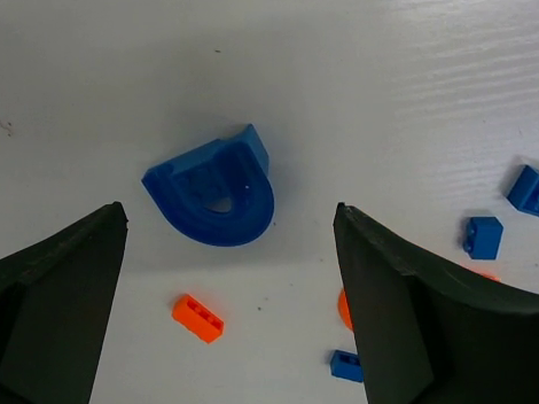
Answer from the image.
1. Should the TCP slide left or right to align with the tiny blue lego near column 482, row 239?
Right, as far as I can tell.
